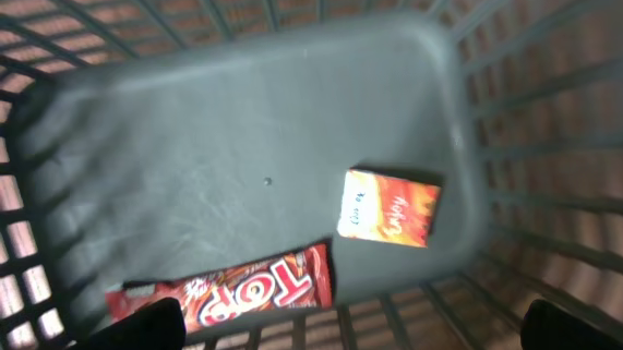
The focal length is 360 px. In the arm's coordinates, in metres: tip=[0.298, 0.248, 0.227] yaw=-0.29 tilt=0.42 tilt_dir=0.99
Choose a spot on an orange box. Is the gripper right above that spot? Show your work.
Orange box: pixel (388, 203)
Spot straight below the gripper: (318, 219)
Error right in the picture ≈ 0.056 m
Error up in the picture ≈ 0.016 m
Picture right, in the arm's axes = (cos(yaw), sin(yaw)) = (cos(-0.29), sin(-0.29)) = (0.958, -0.286)
Picture up, in the arm's axes = (-sin(yaw), cos(yaw)) = (0.286, 0.958)
Move = error right × picture right + error up × picture up = 0.056 × (0.958, -0.286) + 0.016 × (0.286, 0.958) = (0.058, -0.001) m
New position = tip + move = (0.298, 0.248) + (0.058, -0.001) = (0.356, 0.247) m
Distance to move = √(0.058² + (-0.001)²) = 0.058 m
Lined up (within 0.02 m)? 0.058 ≥ 0.02, so no
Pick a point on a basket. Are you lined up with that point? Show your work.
Basket: pixel (578, 79)
Spot straight below the gripper: (318, 219)
Error right in the picture ≈ 0.137 m
Error up in the picture ≈ 0.092 m
Picture right, in the arm's axes = (cos(yaw), sin(yaw)) = (cos(-0.29), sin(-0.29)) = (0.958, -0.286)
Picture up, in the arm's axes = (-sin(yaw), cos(yaw)) = (0.286, 0.958)
Move = error right × picture right + error up × picture up = 0.137 × (0.958, -0.286) + 0.092 × (0.286, 0.958) = (0.158, 0.049) m
New position = tip + move = (0.298, 0.248) + (0.158, 0.049) = (0.456, 0.297) m
Distance to move = √(0.158² + 0.049²) = 0.165 m
Lined up (within 0.02 m)? 0.165 ≥ 0.02, so no
